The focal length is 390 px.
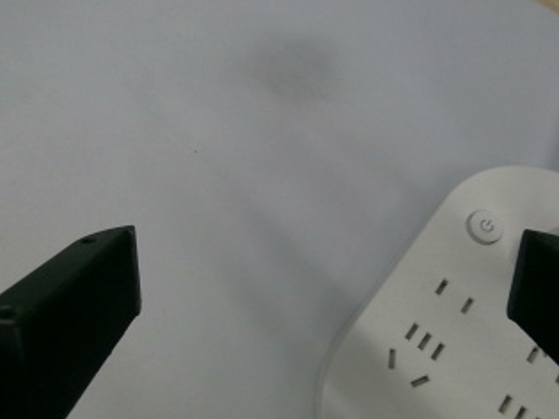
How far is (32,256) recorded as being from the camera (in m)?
0.208

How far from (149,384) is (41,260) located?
0.090 metres

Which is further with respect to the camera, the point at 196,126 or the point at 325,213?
the point at 196,126

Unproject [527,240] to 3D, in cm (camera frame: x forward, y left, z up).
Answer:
(8.6, -5.6, -0.7)

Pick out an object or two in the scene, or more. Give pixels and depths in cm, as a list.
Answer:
- round power button [485,226]: 17.7 cm

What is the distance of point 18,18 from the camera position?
268mm

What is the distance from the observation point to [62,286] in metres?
0.066

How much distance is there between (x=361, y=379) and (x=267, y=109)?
15.9 centimetres

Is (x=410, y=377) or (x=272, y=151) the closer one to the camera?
(x=410, y=377)

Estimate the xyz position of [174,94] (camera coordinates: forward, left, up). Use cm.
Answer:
(24.2, 6.6, 7.2)

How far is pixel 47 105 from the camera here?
242 millimetres

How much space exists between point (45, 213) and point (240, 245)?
11.2 centimetres

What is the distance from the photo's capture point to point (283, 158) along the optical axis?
8.85 inches

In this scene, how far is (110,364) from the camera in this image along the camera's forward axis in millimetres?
188

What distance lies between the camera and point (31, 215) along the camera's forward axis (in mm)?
217

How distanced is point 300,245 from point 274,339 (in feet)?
0.163

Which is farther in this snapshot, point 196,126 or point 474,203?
point 196,126

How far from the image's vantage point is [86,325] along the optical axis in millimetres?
72
